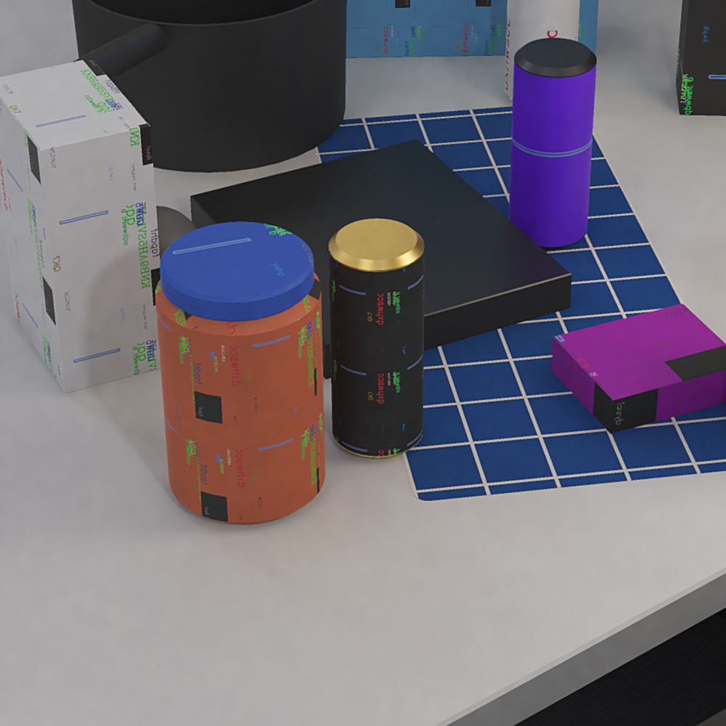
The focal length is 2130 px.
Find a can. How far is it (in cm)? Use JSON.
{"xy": [377, 337], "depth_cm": 117.7}
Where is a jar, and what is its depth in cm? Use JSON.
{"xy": [242, 372], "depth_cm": 111.6}
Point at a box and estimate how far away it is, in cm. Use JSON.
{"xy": [643, 367], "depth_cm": 125.8}
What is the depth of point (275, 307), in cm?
110.5
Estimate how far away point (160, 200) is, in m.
1.484
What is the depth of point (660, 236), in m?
1.437
